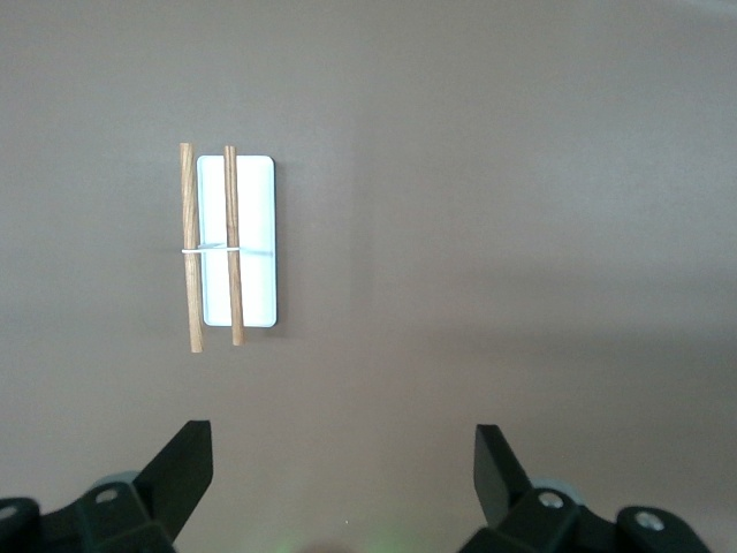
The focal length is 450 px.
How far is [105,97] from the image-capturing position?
2.010ft

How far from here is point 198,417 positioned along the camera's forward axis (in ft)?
2.216

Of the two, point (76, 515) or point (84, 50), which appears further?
point (84, 50)

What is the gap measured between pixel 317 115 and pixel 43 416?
0.619 meters

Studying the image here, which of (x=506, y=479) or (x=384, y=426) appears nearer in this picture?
(x=506, y=479)

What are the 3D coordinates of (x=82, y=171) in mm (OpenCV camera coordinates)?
(-412, -157, 628)

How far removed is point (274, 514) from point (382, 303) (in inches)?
14.84

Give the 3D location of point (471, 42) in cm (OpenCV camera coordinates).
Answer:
(13.1, -31.5, 58.3)

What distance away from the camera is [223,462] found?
0.685 meters

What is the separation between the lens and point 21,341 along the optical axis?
2.192ft

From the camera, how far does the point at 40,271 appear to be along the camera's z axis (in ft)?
2.138

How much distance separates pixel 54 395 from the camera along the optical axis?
679 mm

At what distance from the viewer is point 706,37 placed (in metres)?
0.571

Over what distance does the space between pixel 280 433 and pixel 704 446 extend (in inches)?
24.65

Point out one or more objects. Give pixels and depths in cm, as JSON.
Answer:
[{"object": "rack", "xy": [259, 207], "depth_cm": 62.0}]

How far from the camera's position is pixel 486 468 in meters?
0.138

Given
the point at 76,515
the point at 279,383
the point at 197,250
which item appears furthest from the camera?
the point at 279,383

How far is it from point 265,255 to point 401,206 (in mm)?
202
